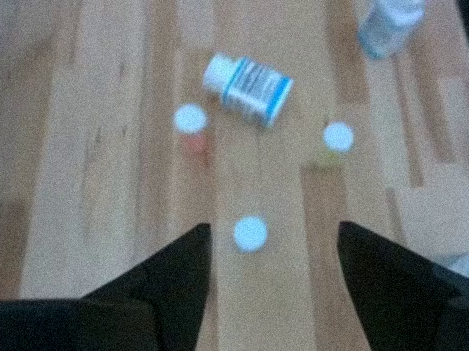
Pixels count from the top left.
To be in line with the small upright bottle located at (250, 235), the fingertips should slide 6mm to the left.
